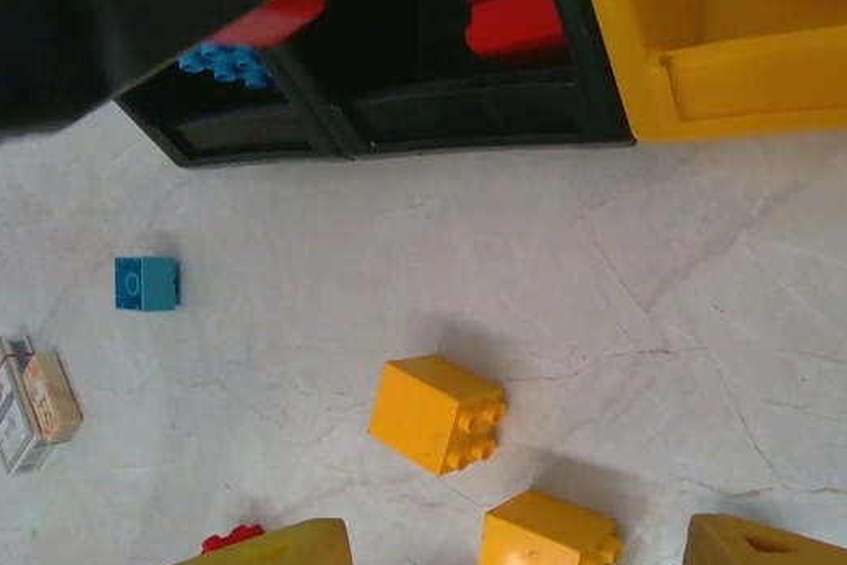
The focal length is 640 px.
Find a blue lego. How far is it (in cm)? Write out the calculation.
Pixel: (146, 278)
Edges: (116, 284), (179, 284)
Apparent size = 179 − 116 = 63 px
Actual size ≈ 3.7 cm
Distance from the camera = focal length × actual size ÷ apparent size = 640 × 3.7 ÷ 63 = 37.6 cm
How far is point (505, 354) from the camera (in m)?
0.258
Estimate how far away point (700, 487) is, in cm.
21.7
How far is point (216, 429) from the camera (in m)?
0.363
